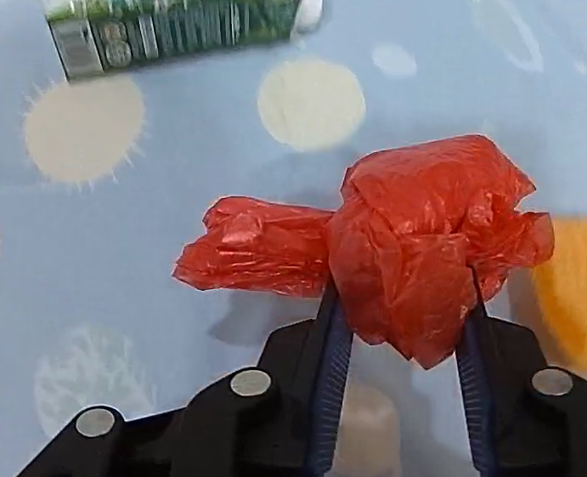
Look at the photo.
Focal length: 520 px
Q: How far is the green carton seen at x=178, y=13 away from pixel x=126, y=178?
A. 1.5 inches
B. 0.7 inches
C. 3.0 inches
D. 5.9 inches
A: C
Q: Guess how far pixel x=176, y=315 is from the lens.
A. 14.9 inches
B. 7.8 inches
C. 28.8 inches
A: B
Q: What is the depth value of the green carton seen at x=178, y=13?
A. 8.3 inches
B. 5.7 inches
A: A
Q: Could you estimate how far the red plastic bag seen at x=399, y=251 is from the camera?
A. 2.0 inches
B. 4.2 inches
A: B
Q: Which object lies further away from the lens, pixel x=72, y=266 or pixel x=392, y=257?
A. pixel x=392, y=257
B. pixel x=72, y=266
A: B
Q: Estimate how far from the lens pixel x=8, y=411 is.
A. 7.0 inches
B. 3.3 inches
A: A
